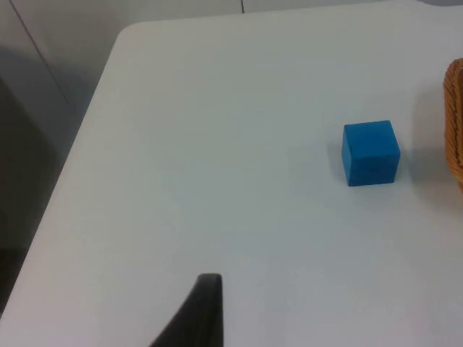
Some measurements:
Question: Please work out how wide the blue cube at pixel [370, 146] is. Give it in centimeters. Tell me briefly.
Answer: Measured across, the blue cube at pixel [370, 146] comes to 6.0cm.

